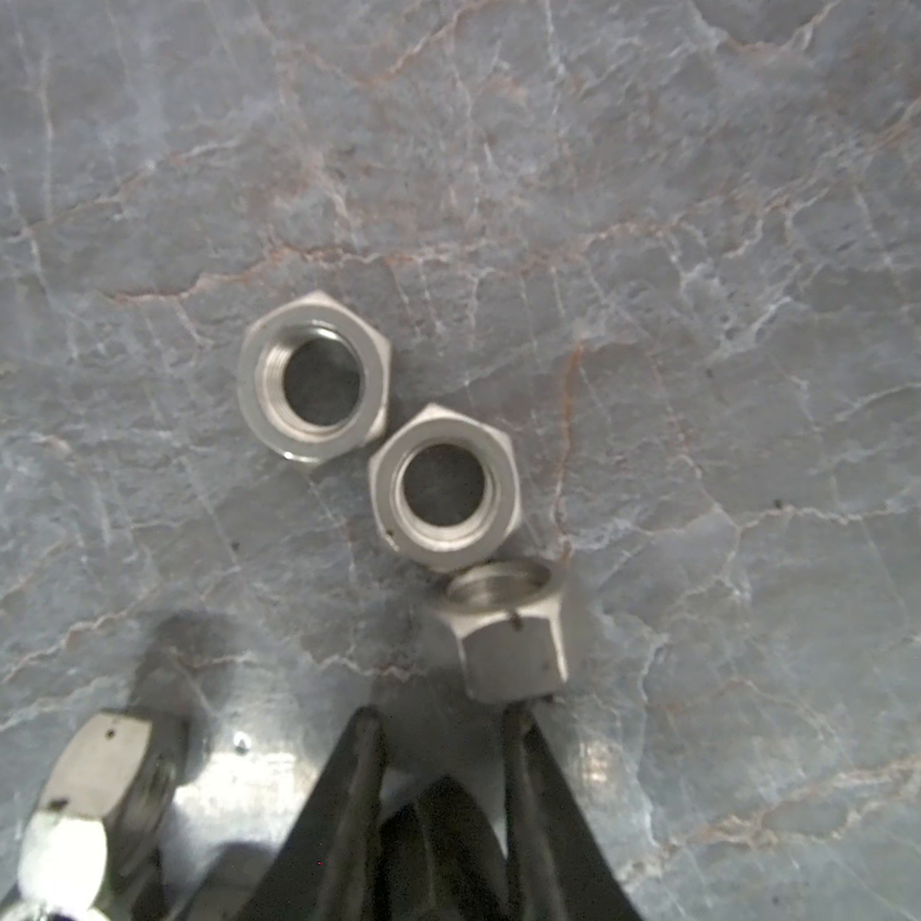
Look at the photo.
Input: Estimate the camera's range to the shiny silver nut at (310, 334).
Output: around 8.4cm
Input: check: width of the shiny silver nut at (310, 334) < 1.4cm? Return a boolean.
Output: false
